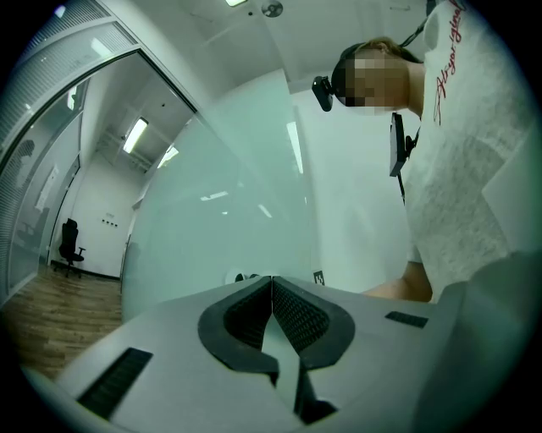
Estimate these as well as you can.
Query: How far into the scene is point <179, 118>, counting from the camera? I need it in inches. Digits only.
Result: 74.9
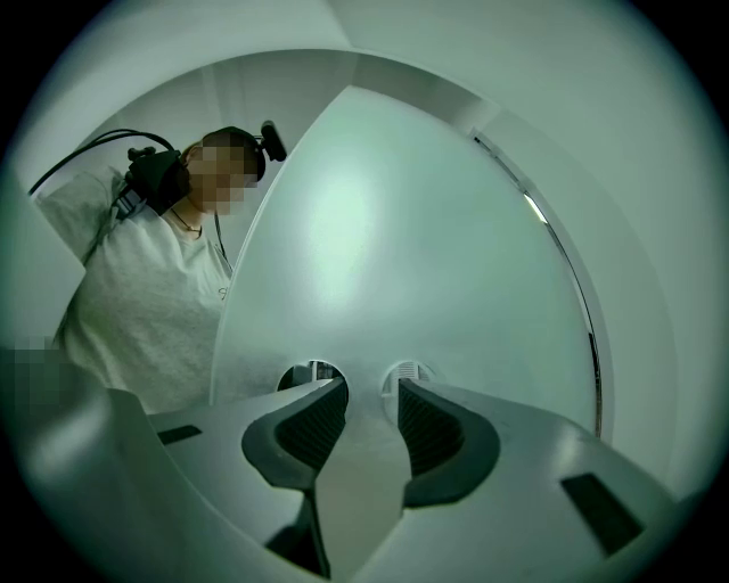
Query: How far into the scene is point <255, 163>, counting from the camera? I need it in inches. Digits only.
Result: 10.6
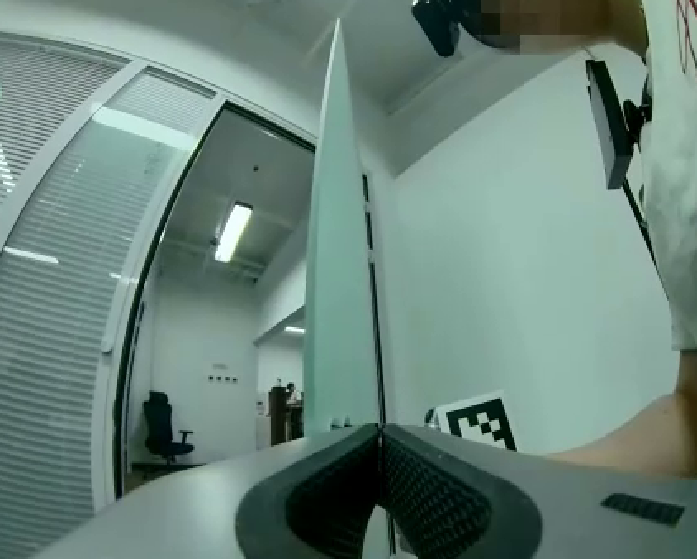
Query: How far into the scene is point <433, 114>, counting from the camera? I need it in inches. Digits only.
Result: 71.1
